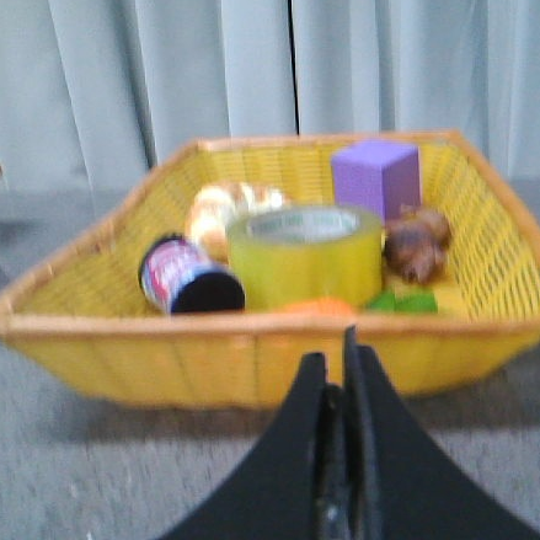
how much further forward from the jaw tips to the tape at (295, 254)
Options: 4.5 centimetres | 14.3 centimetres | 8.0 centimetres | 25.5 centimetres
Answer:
25.5 centimetres
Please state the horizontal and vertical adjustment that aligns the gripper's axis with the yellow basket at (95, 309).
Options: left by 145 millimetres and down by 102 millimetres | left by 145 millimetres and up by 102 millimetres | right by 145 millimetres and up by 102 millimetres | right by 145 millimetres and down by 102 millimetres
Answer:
left by 145 millimetres and down by 102 millimetres
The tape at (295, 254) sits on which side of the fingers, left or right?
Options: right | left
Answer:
left
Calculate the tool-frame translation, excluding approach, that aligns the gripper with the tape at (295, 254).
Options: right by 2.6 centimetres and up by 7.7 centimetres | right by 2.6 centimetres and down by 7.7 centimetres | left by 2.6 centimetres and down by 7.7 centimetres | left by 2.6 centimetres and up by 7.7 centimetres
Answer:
left by 2.6 centimetres and down by 7.7 centimetres
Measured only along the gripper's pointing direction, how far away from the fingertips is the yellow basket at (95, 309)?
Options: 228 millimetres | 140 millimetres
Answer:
228 millimetres
